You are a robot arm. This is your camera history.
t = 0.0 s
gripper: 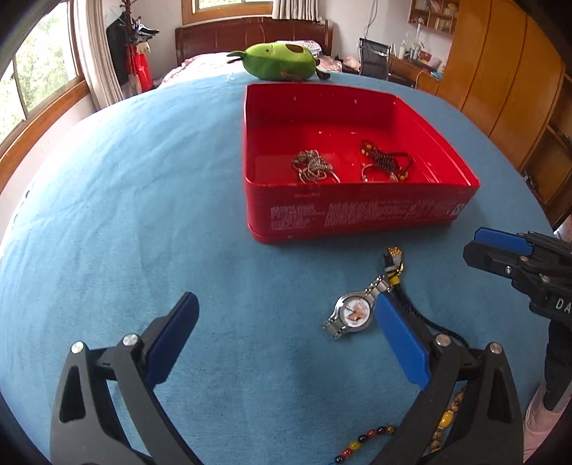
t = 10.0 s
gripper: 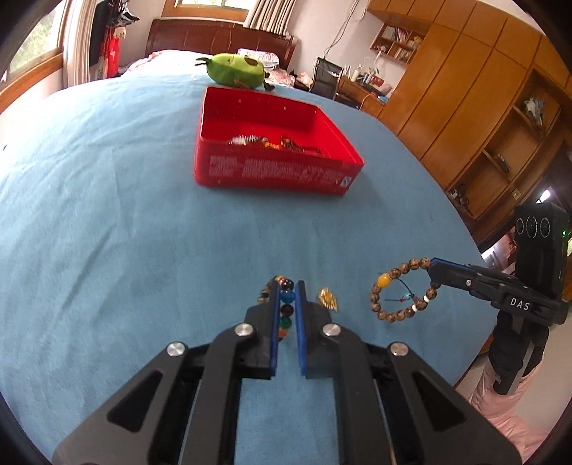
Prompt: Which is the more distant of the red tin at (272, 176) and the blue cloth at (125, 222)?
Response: The red tin

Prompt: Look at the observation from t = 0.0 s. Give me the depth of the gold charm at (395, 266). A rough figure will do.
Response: 0.18 metres

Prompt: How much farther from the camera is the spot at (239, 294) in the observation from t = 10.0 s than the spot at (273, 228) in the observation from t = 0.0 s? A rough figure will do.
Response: 0.03 metres

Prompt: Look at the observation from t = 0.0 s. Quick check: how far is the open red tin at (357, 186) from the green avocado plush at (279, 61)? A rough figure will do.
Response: 0.45 metres

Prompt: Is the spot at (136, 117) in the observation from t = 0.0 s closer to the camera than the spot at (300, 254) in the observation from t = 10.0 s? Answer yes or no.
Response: No

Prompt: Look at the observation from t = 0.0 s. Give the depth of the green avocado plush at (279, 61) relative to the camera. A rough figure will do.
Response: 0.40 metres

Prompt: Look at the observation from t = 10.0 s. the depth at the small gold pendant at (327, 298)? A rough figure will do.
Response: 0.23 metres

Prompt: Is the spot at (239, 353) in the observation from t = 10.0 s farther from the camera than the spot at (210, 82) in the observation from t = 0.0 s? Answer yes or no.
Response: No

